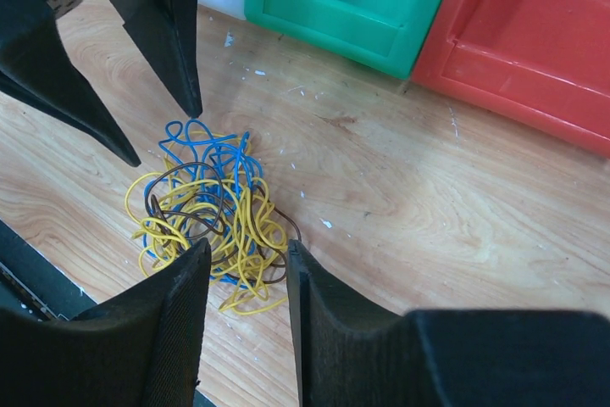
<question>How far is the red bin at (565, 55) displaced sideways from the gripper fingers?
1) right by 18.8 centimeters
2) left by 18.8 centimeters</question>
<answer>1) right by 18.8 centimeters</answer>
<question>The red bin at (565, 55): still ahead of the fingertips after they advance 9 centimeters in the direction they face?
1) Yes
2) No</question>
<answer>1) Yes</answer>
